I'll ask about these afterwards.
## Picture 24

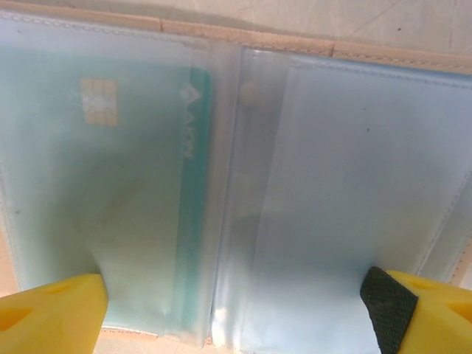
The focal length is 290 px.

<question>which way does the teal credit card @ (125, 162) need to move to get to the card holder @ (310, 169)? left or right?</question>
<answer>Right.</answer>
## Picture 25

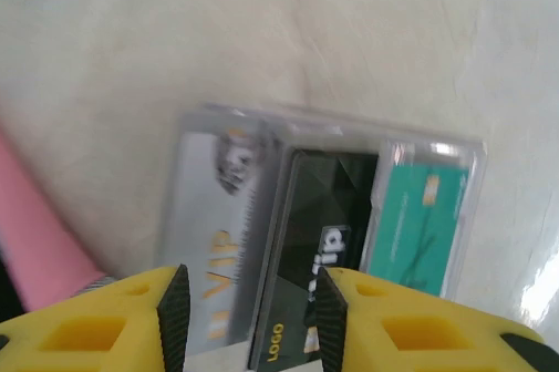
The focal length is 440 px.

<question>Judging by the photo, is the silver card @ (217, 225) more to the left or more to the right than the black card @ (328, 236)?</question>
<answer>Left.</answer>
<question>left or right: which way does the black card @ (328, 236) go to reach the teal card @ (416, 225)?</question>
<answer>Right.</answer>
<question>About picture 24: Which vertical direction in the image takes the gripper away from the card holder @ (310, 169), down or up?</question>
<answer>Down.</answer>
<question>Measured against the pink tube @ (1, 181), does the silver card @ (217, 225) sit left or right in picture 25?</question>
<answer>Right.</answer>
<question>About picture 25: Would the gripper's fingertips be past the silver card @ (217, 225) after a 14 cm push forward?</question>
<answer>Yes.</answer>
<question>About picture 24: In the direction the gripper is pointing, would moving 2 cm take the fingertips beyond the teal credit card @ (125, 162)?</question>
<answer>Yes.</answer>
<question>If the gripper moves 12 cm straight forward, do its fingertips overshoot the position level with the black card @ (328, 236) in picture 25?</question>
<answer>Yes.</answer>
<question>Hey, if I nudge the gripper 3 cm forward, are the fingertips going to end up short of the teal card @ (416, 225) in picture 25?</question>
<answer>Yes.</answer>
